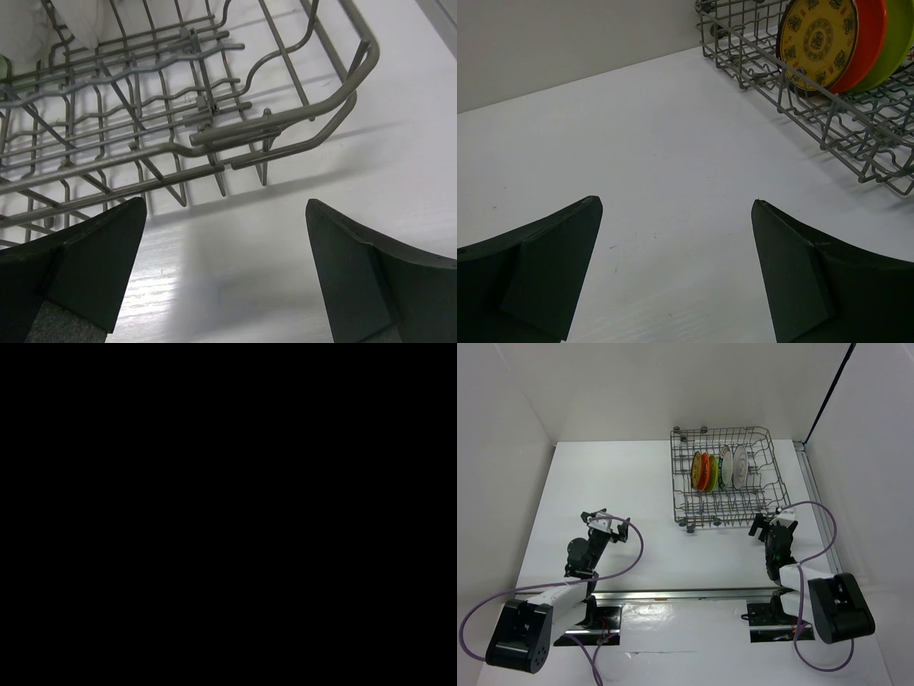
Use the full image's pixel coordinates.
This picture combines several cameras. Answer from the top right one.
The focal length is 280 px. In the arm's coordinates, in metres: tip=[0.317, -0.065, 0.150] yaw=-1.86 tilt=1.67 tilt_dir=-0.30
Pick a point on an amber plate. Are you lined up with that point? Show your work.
Amber plate: at (817, 41)
Where the gripper would land if lowered straight down: (696, 303)
Offset right in the picture ≈ 0.187 m
Offset up in the picture ≈ 0.321 m
Picture right, in the arm's axes = (cos(yaw), sin(yaw)) = (cos(-1.86), sin(-1.86)) = (-0.285, -0.958)
Picture up, in the arm's axes = (-sin(yaw), cos(yaw)) = (0.958, -0.285)
Move = offset right × picture right + offset up × picture up = 0.187 × (-0.285, -0.958) + 0.321 × (0.958, -0.285) = (0.254, -0.271) m
New position = tip + move = (0.317, -0.065) + (0.254, -0.271) = (0.571, -0.336) m
Length of the move = √(0.254² + (-0.271)²) = 0.371 m
Lined up (within 0.02 m)? 0.371 ≥ 0.02, so no
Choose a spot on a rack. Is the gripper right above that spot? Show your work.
Rack: at (863, 147)
Where the gripper would land if lowered straight down: (696, 303)
Offset right in the picture ≈ 0.211 m
Offset up in the picture ≈ 0.174 m
Picture right, in the arm's axes = (cos(yaw), sin(yaw)) = (cos(-1.86), sin(-1.86)) = (-0.285, -0.958)
Picture up, in the arm's axes = (-sin(yaw), cos(yaw)) = (0.958, -0.285)
Move = offset right × picture right + offset up × picture up = 0.211 × (-0.285, -0.958) + 0.174 × (0.958, -0.285) = (0.107, -0.252) m
New position = tip + move = (0.317, -0.065) + (0.107, -0.252) = (0.424, -0.317) m
Length of the move = √(0.107² + (-0.252)²) = 0.274 m
Lined up (within 0.02 m)? 0.274 ≥ 0.02, so no
